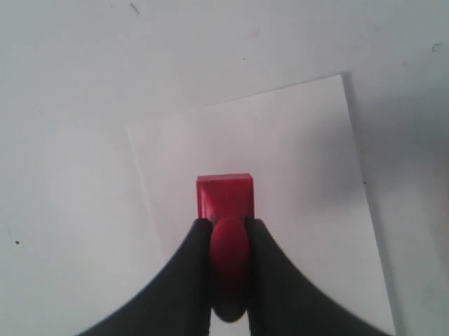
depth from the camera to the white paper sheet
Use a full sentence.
The estimated depth of the white paper sheet from the camera is 170 millimeters.
